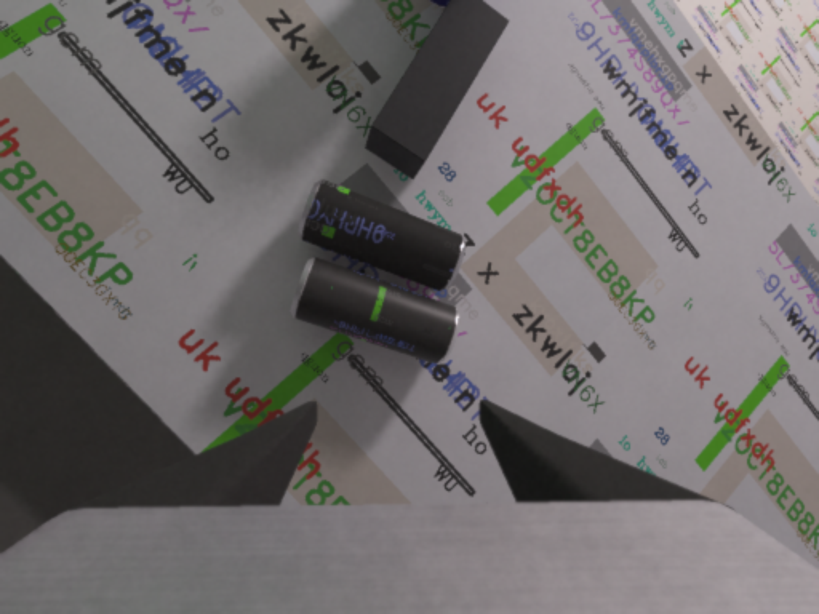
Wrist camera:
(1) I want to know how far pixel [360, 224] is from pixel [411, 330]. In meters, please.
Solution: 0.093
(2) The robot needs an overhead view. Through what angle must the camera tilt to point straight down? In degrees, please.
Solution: 13
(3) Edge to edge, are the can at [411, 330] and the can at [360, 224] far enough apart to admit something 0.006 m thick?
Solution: yes
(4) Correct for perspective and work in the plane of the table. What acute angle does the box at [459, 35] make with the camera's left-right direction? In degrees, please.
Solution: 60
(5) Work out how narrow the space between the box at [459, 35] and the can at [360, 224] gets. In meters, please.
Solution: 0.042
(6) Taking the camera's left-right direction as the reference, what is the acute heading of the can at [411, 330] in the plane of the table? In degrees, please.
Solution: 18
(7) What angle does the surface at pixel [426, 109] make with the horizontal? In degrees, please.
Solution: 0
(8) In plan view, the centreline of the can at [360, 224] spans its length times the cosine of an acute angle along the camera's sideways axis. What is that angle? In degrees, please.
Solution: 19
